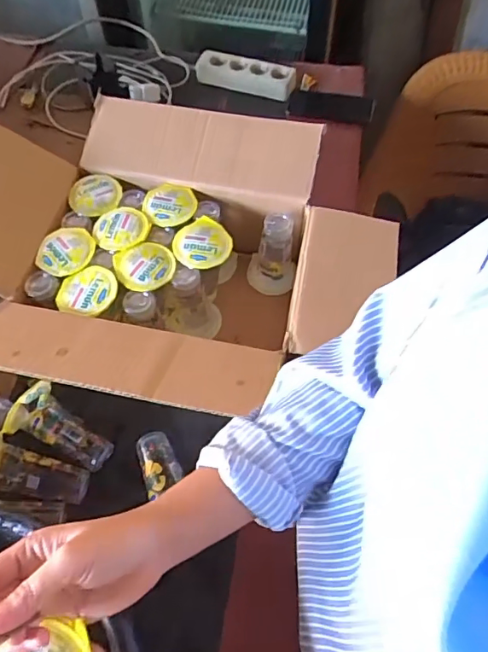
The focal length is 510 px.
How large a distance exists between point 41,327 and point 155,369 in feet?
0.495

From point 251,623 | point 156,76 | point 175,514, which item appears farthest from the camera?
point 156,76

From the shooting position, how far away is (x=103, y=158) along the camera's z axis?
833mm

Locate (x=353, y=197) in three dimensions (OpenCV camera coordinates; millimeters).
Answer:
(255, -299, 1182)

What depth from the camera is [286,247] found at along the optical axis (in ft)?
2.338

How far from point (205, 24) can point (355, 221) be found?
916mm

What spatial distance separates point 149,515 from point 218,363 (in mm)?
226

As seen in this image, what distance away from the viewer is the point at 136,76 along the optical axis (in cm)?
106.7

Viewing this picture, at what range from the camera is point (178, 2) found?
1294mm

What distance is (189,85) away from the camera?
1056 mm

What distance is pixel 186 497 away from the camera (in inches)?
13.42

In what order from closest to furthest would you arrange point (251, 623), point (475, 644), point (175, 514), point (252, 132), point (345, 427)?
point (475, 644), point (175, 514), point (345, 427), point (251, 623), point (252, 132)

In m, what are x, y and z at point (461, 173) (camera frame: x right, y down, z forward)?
(0.527, -0.369, 1.232)

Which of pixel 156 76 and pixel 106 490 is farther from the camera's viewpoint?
pixel 156 76

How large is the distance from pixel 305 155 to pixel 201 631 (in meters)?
0.604

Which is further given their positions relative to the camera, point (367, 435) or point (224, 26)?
point (224, 26)

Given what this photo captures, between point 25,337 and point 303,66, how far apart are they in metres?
0.846

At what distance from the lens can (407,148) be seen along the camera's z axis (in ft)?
3.857

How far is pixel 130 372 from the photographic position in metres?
0.504

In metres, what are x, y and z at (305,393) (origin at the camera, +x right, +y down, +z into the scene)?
(0.047, 0.052, 0.391)

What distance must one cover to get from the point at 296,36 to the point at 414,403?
1278mm

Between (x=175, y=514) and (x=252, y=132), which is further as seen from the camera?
(x=252, y=132)

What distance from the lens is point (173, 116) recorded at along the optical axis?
0.760m
